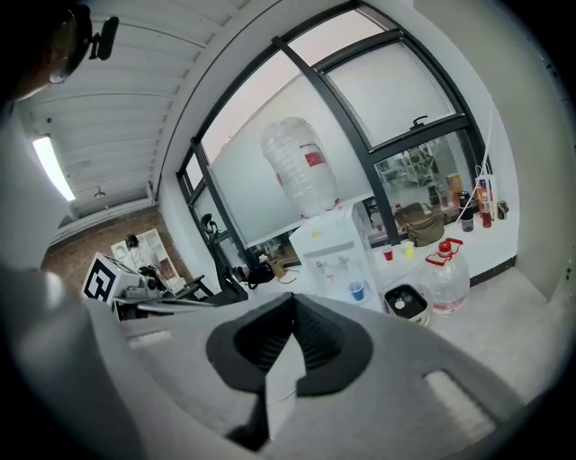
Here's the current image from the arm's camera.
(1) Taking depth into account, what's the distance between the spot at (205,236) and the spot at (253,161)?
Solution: 171 centimetres.
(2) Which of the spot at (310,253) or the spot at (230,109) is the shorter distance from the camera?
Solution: The spot at (310,253).
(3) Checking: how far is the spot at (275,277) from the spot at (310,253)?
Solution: 93 centimetres.
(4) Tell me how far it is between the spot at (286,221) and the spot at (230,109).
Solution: 153 centimetres.
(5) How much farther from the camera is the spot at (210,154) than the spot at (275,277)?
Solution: 23 centimetres.
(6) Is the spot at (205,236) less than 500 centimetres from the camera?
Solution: Yes.
